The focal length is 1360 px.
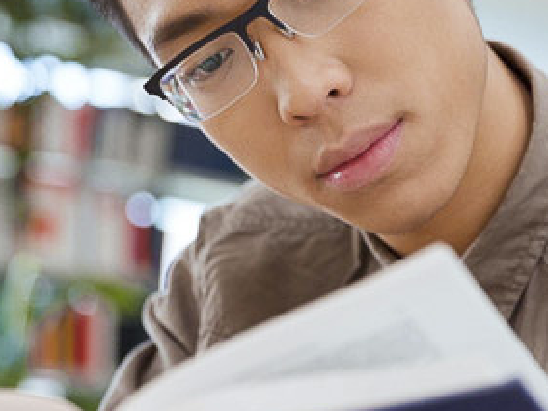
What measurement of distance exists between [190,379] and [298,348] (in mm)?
47

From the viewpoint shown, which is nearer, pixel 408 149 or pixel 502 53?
pixel 408 149

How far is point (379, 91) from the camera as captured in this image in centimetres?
100

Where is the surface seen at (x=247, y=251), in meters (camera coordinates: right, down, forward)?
(-0.02, 0.04, 1.28)

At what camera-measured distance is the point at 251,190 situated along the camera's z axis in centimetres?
136

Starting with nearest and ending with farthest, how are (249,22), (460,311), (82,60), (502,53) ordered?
(460,311) < (249,22) < (502,53) < (82,60)

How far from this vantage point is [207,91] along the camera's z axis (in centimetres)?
110

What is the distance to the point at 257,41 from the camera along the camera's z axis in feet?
3.34

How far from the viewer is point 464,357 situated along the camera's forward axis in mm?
454

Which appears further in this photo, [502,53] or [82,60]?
[82,60]

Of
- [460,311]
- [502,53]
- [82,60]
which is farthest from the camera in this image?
[82,60]

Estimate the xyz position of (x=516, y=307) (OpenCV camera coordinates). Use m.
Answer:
(0.19, 0.08, 1.06)

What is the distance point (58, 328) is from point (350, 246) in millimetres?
2809

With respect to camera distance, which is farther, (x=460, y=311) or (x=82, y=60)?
(x=82, y=60)

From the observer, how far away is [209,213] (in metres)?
1.38

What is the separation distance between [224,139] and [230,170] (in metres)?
3.30

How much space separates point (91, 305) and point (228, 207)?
9.00ft

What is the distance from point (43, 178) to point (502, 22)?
1613 mm

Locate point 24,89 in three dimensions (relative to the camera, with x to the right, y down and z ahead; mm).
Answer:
(-698, -328, 3972)

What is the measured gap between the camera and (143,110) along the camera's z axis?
169 inches

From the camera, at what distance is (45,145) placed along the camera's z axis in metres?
4.07

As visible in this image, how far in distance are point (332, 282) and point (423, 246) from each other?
0.44ft

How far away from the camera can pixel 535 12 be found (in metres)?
4.49
